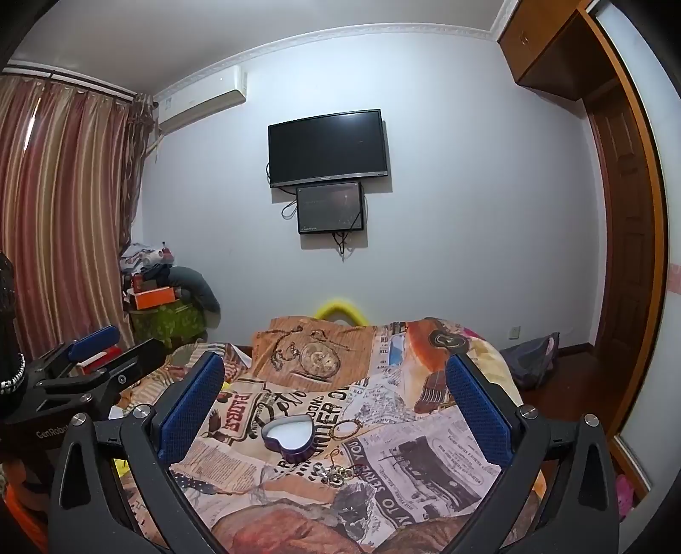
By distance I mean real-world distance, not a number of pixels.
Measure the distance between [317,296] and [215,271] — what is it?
793 mm

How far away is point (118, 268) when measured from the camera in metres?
1.47

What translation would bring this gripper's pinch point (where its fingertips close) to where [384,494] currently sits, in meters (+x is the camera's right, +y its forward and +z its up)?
(0.067, 0.126, -0.240)

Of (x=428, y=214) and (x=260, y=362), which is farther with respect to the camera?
(x=428, y=214)

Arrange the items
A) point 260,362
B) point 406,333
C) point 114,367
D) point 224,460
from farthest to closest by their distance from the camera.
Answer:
point 406,333
point 260,362
point 224,460
point 114,367

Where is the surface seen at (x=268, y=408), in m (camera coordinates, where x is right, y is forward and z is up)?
(-0.137, 0.512, -0.274)

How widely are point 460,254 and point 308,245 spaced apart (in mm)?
954

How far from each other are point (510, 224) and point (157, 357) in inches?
70.83

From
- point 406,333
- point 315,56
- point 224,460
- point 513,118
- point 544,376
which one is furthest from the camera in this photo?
point 315,56

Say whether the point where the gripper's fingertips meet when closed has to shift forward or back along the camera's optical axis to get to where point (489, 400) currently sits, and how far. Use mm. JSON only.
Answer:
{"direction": "back", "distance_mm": 48}

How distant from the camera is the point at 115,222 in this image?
1.50 m

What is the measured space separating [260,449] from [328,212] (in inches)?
52.24

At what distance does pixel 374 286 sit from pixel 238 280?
3.107 feet

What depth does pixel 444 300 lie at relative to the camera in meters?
1.54

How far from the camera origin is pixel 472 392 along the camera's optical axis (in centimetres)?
9.2

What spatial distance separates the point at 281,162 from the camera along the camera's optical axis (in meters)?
1.51

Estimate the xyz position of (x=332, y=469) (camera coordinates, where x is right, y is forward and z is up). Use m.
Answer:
(0.000, 0.315, -0.275)

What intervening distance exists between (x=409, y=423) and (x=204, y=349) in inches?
43.10

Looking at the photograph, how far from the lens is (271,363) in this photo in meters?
0.76

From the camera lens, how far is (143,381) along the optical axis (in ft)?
2.77

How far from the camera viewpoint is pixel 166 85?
1523 millimetres

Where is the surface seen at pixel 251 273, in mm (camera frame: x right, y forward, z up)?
(-553, 1758, 58)

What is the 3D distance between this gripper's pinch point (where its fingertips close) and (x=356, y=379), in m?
0.67

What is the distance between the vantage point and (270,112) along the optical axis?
5.028ft

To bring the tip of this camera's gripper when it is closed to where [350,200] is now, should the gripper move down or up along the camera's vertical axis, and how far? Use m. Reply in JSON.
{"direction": "up", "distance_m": 0.509}

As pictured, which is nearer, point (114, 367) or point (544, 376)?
point (114, 367)

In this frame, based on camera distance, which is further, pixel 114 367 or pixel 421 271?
pixel 421 271
